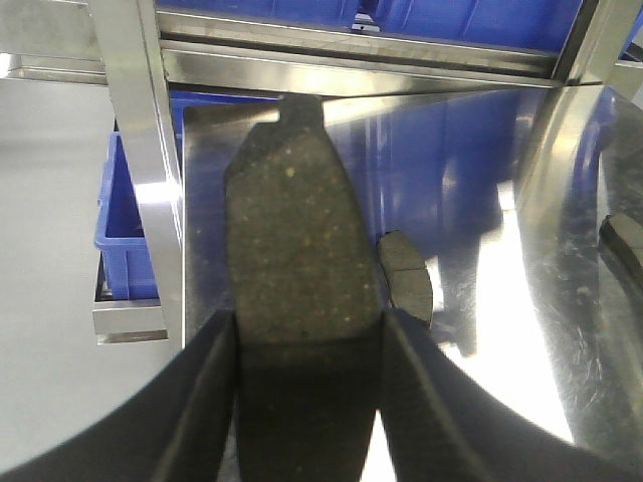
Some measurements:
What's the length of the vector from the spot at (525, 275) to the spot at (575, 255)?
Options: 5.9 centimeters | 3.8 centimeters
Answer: 5.9 centimeters
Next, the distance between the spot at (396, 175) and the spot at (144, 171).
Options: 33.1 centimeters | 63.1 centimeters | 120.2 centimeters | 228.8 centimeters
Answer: 33.1 centimeters
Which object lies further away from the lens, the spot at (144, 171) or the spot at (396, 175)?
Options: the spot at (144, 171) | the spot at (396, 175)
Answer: the spot at (144, 171)
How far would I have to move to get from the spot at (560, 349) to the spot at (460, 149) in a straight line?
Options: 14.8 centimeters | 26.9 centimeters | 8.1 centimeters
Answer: 26.9 centimeters
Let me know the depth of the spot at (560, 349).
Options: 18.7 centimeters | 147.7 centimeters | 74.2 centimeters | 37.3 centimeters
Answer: 37.3 centimeters
